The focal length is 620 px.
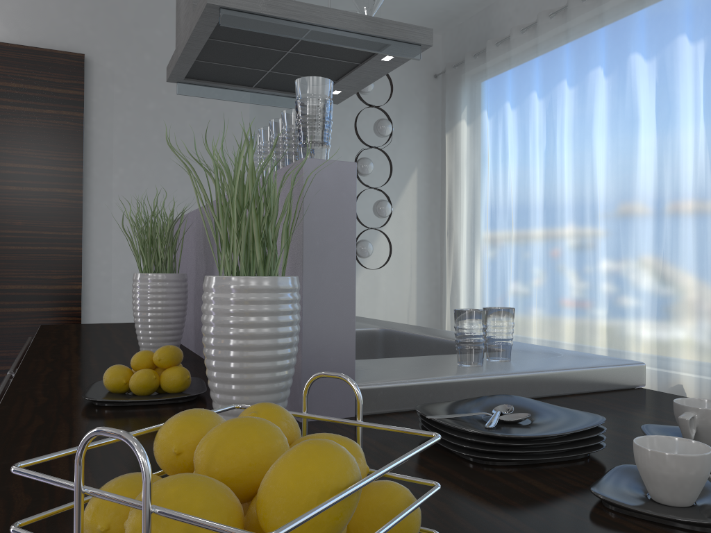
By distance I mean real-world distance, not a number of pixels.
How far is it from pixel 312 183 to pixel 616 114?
3.64 meters

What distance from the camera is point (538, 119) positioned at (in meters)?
4.76

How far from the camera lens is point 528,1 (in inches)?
198

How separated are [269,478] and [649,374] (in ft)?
13.1

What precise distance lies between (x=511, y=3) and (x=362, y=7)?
3.13 metres

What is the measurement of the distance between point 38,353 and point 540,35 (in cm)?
425

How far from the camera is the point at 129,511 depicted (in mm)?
345

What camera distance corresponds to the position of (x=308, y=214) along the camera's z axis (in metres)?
1.04

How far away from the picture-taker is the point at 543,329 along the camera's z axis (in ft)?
15.4

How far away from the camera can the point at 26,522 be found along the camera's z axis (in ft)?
1.18

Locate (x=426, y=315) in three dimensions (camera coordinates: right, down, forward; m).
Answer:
(0.71, 0.49, 6.11)

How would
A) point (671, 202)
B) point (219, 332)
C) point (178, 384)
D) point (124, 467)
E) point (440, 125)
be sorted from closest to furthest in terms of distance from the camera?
point (124, 467) → point (219, 332) → point (178, 384) → point (671, 202) → point (440, 125)

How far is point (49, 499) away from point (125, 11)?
415cm

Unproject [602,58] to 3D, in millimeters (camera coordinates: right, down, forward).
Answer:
(1702, -1434, 4245)

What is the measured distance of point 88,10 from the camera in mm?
4027

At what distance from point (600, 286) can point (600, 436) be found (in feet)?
11.9

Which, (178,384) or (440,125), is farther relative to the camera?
(440,125)

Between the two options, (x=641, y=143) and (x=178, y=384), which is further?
(x=641, y=143)

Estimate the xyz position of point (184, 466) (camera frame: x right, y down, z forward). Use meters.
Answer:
(-0.11, 0.13, 0.41)

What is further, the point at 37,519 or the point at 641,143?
the point at 641,143

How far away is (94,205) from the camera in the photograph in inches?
159

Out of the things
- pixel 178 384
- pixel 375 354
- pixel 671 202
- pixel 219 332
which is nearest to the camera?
pixel 219 332

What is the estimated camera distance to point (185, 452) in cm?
41
